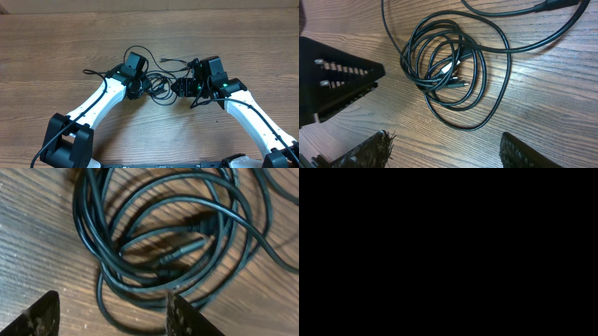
the coil seen at column 84, row 221 offset from the gripper tips along pointing direction: 60 millimetres
L/R of the coil seen at column 84, row 221 w.r.t. gripper: left
